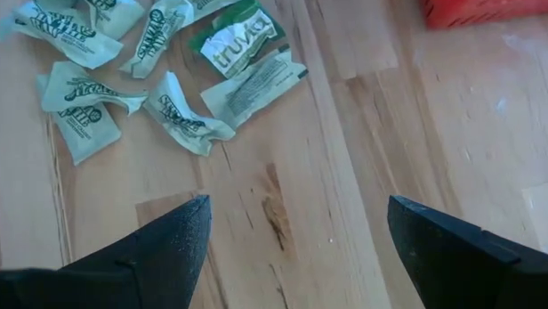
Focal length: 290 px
Seen from the camera, point x=2, y=46 lies at a depth of 196 millimetres.
Of point x=185, y=272 and point x=116, y=76, the camera is farther from point x=116, y=76.
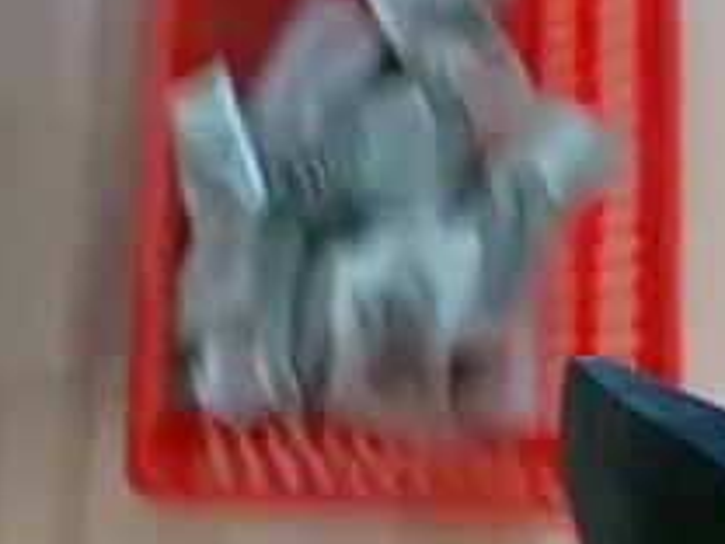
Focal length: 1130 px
Seen from the camera, point x=29, y=430 lies at a depth of 271 millimetres.
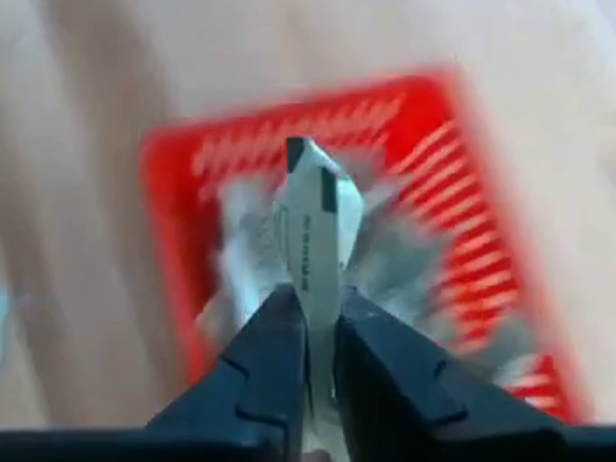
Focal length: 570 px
Seen from the camera, point x=364, y=7 lies at a depth of 268 millimetres.
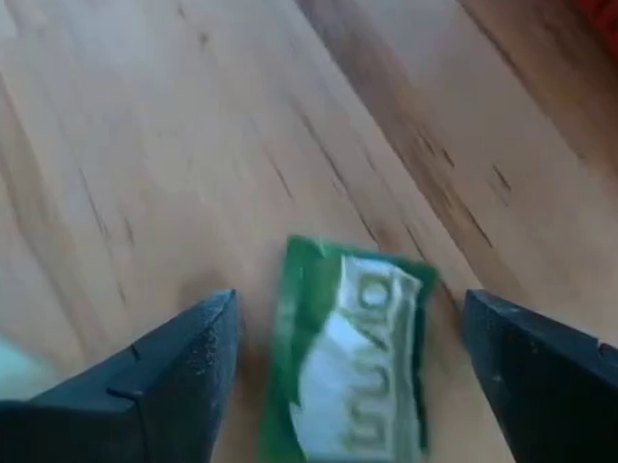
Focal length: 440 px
Seen from the camera, point x=341, y=330 lies at a depth of 100 millimetres.
